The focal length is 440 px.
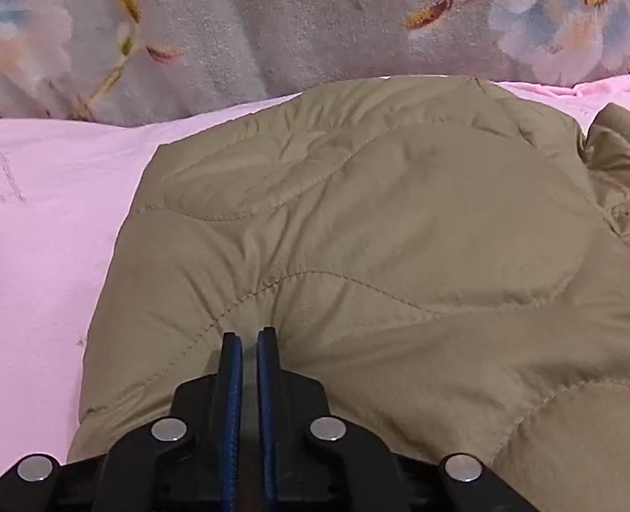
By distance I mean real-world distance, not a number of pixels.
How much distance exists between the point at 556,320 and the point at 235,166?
0.426 feet

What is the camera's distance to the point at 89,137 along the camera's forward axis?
1.164ft

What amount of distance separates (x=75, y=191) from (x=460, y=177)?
0.27m

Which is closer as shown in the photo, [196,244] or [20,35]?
[196,244]

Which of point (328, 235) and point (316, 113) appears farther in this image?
point (316, 113)

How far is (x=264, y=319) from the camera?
122 mm

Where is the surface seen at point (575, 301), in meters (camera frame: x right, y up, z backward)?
(0.073, -0.013, -0.105)

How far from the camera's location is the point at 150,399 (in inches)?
4.20

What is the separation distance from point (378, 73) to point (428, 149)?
11.15 inches

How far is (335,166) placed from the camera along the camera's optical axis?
15.5 cm

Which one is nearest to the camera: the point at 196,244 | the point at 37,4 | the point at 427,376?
the point at 427,376

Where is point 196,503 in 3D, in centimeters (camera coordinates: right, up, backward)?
(-1.8, -4.2, -6.3)

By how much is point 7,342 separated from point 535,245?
0.24m

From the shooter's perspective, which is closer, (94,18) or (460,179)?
(460,179)

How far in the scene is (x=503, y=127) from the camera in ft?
0.54

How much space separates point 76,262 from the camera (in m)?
0.23

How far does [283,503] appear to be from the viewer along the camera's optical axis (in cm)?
6.5

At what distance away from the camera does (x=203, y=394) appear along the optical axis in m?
0.09

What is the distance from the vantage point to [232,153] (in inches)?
7.10

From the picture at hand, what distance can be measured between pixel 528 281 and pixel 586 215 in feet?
0.15

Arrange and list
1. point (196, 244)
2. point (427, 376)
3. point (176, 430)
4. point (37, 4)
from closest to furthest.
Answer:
point (176, 430) < point (427, 376) < point (196, 244) < point (37, 4)

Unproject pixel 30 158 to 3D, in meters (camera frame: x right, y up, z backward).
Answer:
(-0.236, 0.081, -0.304)

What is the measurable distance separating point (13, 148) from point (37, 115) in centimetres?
9.9
